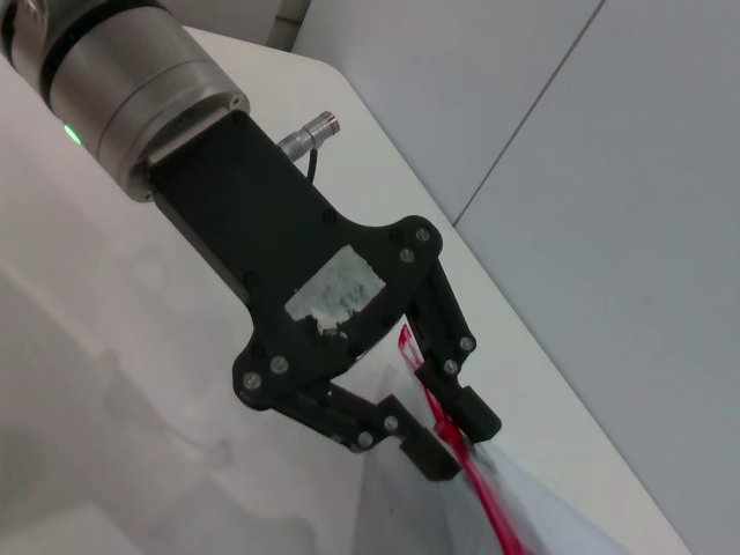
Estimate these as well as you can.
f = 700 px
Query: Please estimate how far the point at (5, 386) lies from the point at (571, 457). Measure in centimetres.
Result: 35.3 cm.
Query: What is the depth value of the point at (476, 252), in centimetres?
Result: 62.8 cm.
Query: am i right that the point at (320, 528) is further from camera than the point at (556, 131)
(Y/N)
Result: N.
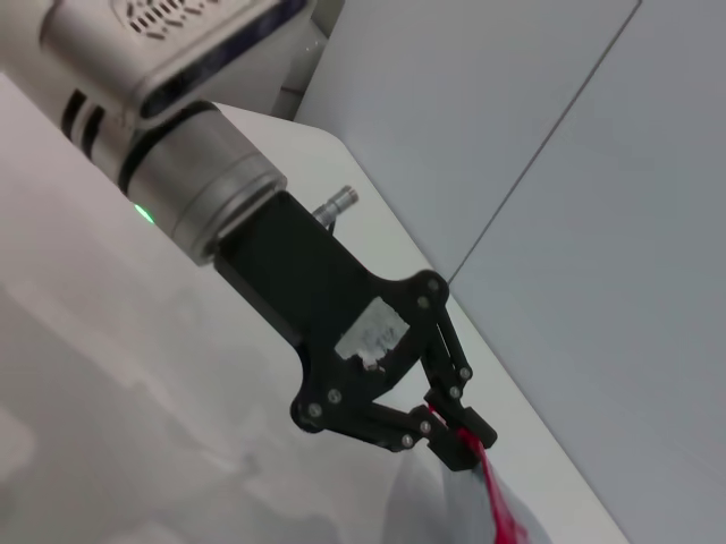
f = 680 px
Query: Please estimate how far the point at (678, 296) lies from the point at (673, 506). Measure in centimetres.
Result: 14.8 cm.
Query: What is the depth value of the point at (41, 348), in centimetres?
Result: 35.6 cm.
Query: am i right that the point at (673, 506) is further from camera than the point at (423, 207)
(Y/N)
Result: N.
